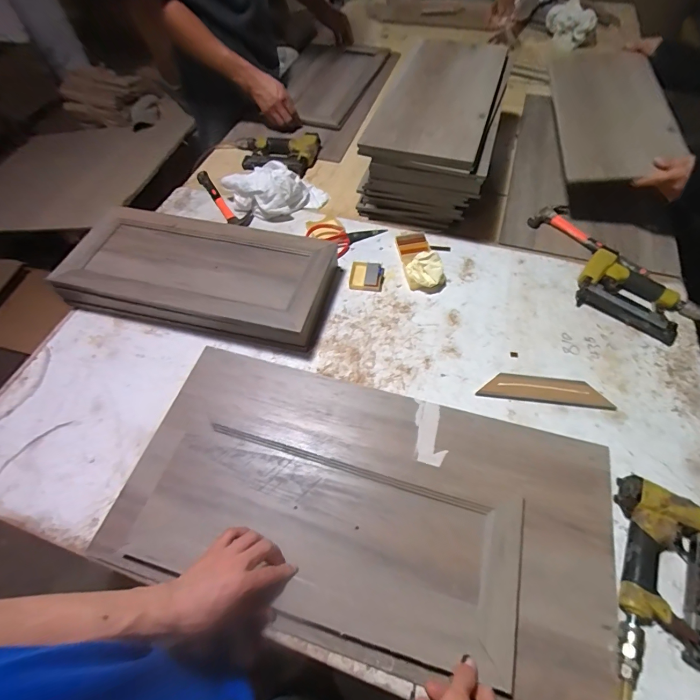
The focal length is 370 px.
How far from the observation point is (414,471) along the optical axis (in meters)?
0.575

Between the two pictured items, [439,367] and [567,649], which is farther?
[439,367]

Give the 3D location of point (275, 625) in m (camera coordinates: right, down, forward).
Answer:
(-0.097, 0.359, 0.485)

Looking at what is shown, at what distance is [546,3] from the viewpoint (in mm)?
1429

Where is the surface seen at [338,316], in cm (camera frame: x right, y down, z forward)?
(-2.2, -6.7, 75.9)

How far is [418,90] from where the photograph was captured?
0.827 metres

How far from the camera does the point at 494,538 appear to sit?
0.520m

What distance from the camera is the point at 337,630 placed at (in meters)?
0.472

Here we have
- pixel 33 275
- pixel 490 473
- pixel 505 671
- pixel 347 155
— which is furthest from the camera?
pixel 33 275

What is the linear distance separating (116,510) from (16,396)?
0.320 metres

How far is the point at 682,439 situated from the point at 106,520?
91.1 centimetres

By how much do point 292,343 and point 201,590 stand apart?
402 mm

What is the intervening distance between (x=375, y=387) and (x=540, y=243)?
0.523m

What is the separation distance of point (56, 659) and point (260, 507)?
28.5 centimetres

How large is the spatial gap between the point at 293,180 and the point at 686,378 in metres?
0.894

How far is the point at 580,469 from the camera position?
0.576 meters

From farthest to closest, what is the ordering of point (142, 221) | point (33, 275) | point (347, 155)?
point (33, 275) → point (347, 155) → point (142, 221)

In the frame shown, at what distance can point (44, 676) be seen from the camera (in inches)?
10.49

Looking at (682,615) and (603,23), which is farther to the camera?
(603,23)

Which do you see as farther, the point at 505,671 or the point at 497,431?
the point at 497,431

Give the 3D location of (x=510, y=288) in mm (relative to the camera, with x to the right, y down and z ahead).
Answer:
(336, -129, 780)

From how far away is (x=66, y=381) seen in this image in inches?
27.66

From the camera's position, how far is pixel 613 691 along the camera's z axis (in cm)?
43.7
